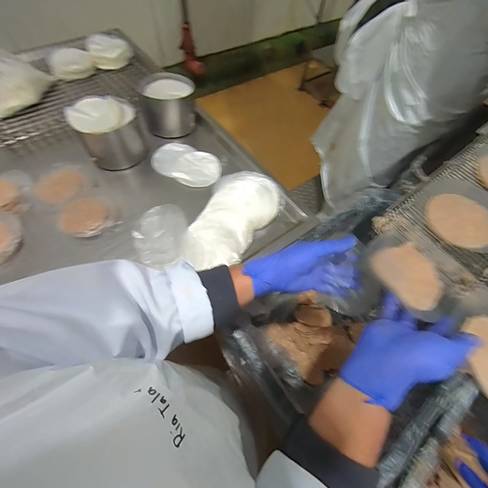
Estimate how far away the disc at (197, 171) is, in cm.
63.7
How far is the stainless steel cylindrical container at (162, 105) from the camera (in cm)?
68.3
